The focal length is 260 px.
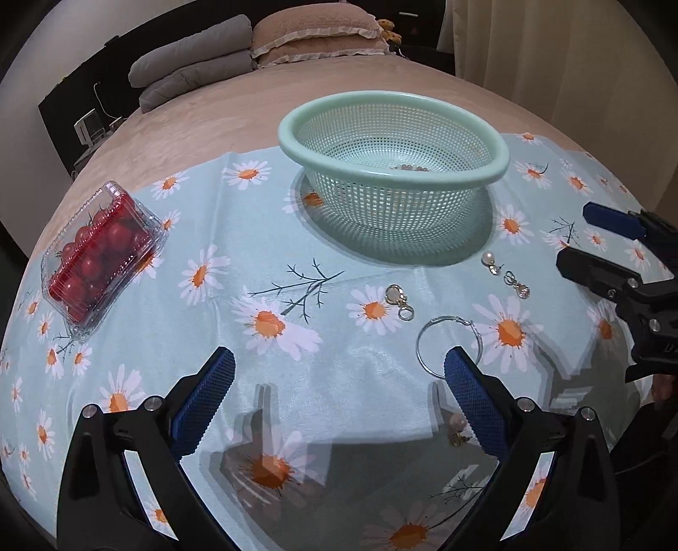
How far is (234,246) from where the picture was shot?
0.707ft

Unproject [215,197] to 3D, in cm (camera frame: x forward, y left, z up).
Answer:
(25.6, 13.5, 8.6)

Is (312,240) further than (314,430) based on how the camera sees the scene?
Yes

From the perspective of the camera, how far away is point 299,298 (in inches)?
7.38

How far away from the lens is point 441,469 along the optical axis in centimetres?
11.6

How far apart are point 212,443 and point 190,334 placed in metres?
0.082

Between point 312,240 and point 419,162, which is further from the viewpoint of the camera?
point 419,162

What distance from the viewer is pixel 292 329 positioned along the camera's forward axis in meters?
0.173

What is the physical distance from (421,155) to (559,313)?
241 mm

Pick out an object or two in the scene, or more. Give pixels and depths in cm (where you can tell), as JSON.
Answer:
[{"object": "tomato box", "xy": [99, 256]}, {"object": "silver hoop", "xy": [449, 345]}, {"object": "small charm", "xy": [398, 299], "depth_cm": 18.5}]

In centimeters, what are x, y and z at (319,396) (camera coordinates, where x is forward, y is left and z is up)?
(14.6, 1.1, -7.3)

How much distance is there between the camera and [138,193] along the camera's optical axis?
29.6 centimetres

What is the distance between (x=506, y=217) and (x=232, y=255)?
27.4 centimetres

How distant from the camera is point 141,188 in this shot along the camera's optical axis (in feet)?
1.004

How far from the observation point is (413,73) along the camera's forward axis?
64.1 centimetres

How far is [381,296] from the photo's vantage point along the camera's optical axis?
0.187 metres

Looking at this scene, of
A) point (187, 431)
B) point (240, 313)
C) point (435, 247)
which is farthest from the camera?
point (435, 247)

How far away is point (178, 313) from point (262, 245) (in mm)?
92
